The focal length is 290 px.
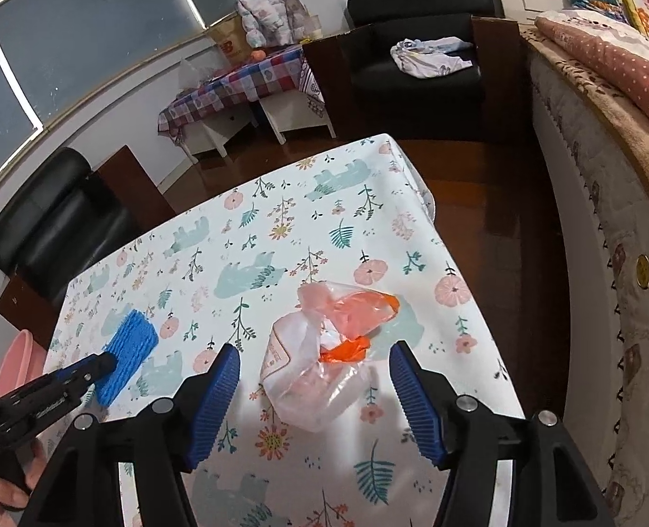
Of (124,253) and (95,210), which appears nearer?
(124,253)

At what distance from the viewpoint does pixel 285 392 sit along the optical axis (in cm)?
11.3

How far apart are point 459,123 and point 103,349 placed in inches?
49.09

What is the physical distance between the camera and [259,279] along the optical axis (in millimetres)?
221

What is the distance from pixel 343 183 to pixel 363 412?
0.20 meters

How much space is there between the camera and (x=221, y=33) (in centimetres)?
130.9

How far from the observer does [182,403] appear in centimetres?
7.5

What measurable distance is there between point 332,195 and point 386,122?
1090 mm

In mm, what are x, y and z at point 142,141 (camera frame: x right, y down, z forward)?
(-1269, -873, 1649)

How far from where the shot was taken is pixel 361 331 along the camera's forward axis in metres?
0.13

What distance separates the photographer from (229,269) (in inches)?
9.49

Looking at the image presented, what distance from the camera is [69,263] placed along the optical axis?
0.92 metres

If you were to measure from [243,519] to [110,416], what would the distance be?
0.523ft

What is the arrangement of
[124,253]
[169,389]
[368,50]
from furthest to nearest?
[368,50] > [124,253] > [169,389]

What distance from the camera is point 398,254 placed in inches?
7.39

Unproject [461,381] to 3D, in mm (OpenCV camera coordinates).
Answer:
(67, 56, 122)

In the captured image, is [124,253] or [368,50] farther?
[368,50]

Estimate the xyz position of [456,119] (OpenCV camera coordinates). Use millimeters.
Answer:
(520, -568, 968)

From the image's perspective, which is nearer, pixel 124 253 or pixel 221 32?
pixel 124 253

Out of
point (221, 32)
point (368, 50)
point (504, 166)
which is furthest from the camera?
point (221, 32)

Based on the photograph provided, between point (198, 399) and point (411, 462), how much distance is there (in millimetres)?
98

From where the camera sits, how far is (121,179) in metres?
0.99

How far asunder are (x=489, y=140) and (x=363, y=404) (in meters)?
1.21
